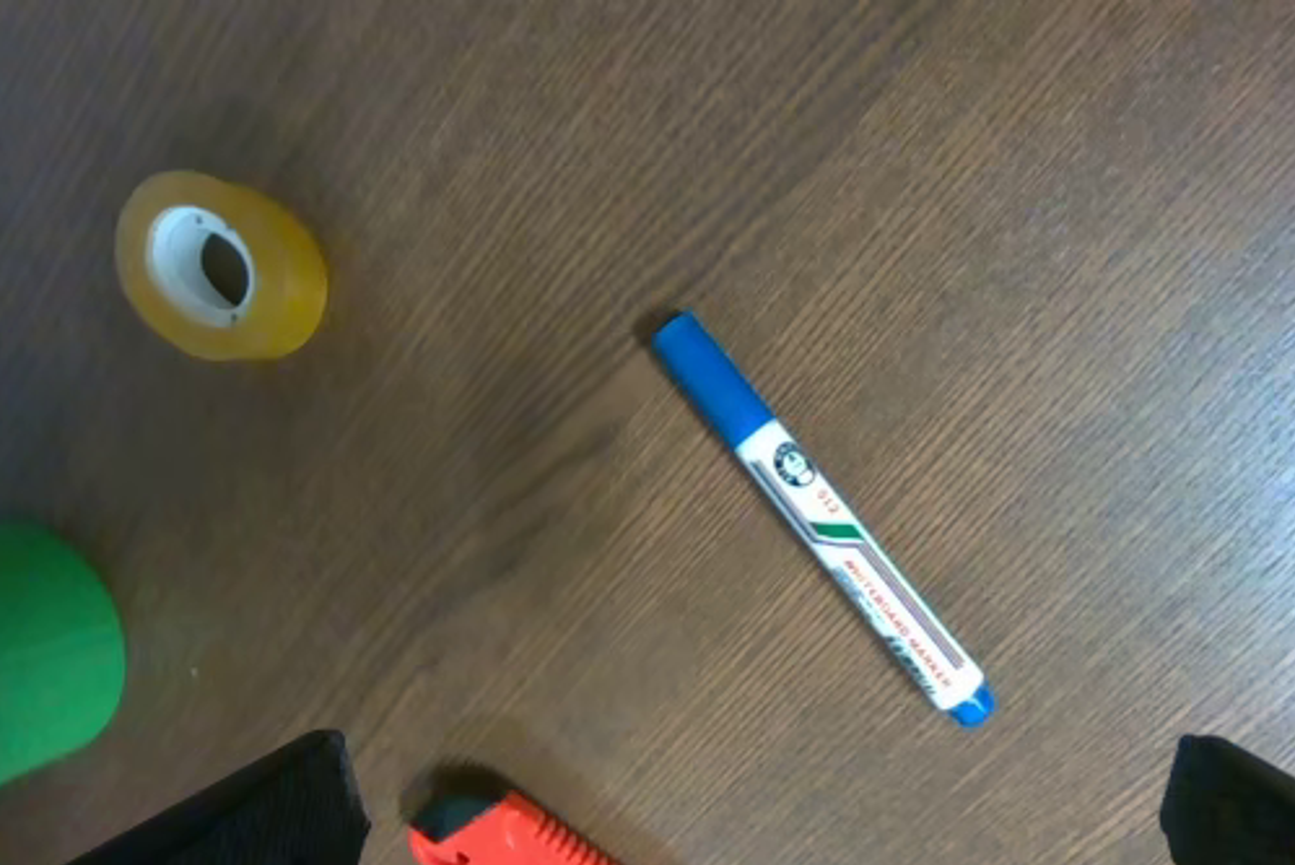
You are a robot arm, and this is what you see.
The horizontal direction the yellow tape roll @ [237, 315] must move in the image to reach the green roll @ [35, 637] is left.
The way the green roll @ [35, 637] must go, vertically in the frame, to land at the yellow tape roll @ [237, 315] is up.
